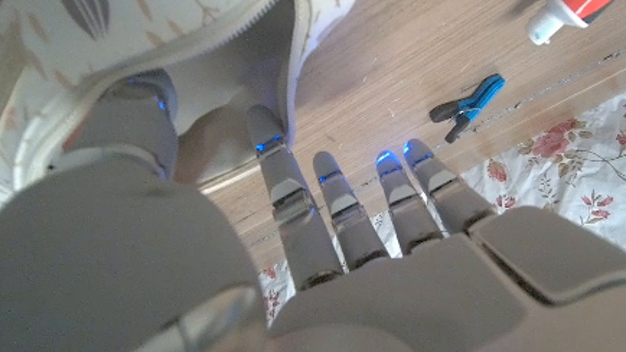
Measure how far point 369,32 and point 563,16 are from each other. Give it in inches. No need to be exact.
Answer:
5 inches
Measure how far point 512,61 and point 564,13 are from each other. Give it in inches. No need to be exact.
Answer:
4 inches
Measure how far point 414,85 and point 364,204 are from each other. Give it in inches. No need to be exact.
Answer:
13 inches
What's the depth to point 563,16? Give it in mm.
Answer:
176 millimetres
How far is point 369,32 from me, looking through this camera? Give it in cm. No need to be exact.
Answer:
18 centimetres
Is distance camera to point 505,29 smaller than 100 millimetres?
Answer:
No
